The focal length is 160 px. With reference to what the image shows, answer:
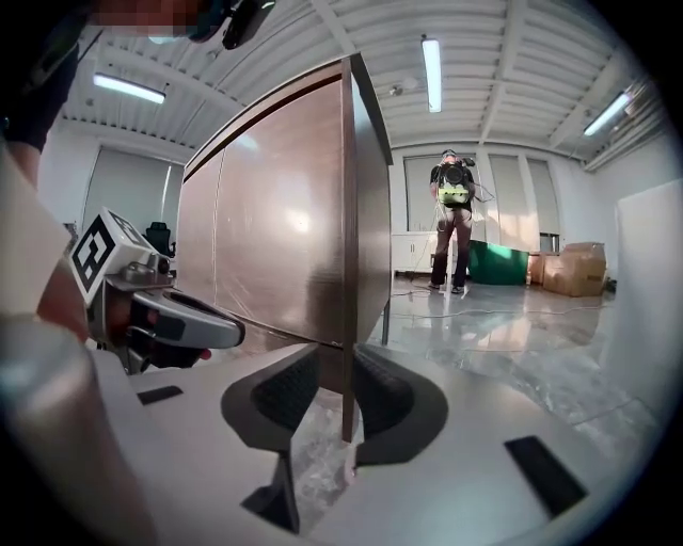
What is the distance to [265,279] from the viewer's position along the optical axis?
10.36 inches

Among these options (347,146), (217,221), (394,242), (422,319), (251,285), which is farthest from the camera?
(394,242)

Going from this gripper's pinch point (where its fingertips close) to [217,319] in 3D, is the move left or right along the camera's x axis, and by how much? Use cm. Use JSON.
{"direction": "left", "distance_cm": 10.7}

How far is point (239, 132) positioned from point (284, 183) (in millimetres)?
283

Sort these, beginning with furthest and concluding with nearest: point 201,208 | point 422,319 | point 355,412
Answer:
point 422,319 > point 201,208 > point 355,412

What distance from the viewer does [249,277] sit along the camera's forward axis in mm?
284

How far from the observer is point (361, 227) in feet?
0.676

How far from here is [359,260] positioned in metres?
0.199

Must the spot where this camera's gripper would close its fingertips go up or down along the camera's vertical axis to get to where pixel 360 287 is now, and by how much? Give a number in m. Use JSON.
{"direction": "up", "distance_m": 0.029}

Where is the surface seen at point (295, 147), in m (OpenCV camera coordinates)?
(-0.075, -0.201, 0.222)

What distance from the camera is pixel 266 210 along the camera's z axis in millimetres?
253

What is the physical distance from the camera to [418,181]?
2880 millimetres

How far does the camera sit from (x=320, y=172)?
0.202 metres

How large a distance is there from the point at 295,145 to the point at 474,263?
110.33 inches

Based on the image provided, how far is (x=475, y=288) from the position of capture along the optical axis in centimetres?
168.2

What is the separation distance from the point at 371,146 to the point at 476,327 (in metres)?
0.921

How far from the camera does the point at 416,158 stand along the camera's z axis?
9.342ft

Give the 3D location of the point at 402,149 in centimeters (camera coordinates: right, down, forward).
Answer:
(134.2, -258.0, 285.9)

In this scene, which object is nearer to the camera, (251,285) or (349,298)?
(349,298)

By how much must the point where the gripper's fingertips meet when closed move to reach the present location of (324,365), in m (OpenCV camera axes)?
(-0.017, 0.093, 0.116)

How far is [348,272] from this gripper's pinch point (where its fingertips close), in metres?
0.105

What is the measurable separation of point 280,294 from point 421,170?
379.1cm

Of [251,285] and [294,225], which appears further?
[251,285]

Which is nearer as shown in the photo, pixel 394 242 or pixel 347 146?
pixel 347 146

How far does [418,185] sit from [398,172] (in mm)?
502

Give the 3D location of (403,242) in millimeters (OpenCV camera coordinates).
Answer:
(1051, -445, 2537)

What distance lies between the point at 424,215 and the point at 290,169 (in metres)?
3.300
